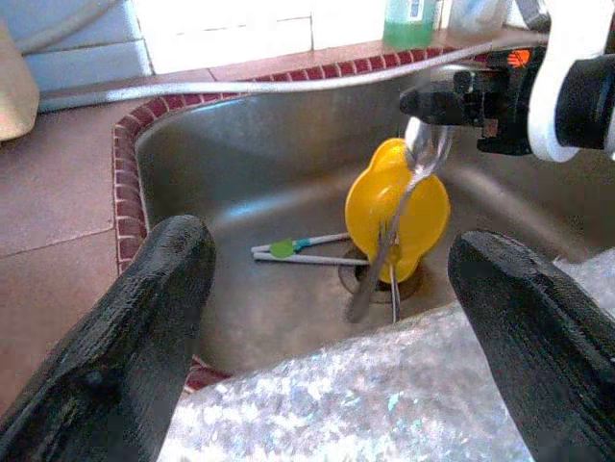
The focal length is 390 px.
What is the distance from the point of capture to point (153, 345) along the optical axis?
0.217 ft

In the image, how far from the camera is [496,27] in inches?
19.28

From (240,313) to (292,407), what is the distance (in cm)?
26.3

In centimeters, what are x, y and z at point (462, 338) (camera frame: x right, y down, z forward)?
(4.6, 3.3, 11.8)

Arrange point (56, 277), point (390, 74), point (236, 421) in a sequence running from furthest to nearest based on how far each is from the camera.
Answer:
point (390, 74) → point (56, 277) → point (236, 421)

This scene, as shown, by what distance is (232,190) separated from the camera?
0.431m

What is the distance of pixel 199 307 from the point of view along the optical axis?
91 millimetres

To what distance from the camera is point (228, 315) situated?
35.5 centimetres

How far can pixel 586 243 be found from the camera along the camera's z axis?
0.384m

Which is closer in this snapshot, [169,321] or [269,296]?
[169,321]

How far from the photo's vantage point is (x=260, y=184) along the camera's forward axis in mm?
448

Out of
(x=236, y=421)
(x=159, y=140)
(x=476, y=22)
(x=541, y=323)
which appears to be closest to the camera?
(x=541, y=323)

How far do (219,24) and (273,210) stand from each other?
0.697 feet

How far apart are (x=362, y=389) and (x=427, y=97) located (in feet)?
0.699

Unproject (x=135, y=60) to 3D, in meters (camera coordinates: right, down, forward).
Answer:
(-0.187, -0.182, 0.407)

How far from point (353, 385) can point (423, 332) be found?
1.09 inches

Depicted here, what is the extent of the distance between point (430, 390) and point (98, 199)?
0.736ft

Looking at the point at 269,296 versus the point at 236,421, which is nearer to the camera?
the point at 236,421

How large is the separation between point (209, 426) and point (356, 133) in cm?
40.4

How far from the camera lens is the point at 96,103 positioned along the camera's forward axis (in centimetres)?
35.5

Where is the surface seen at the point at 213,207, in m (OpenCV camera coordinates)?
(-0.107, -0.026, 0.421)

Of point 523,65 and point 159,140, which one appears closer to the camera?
point 523,65

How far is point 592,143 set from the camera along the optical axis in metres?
0.187
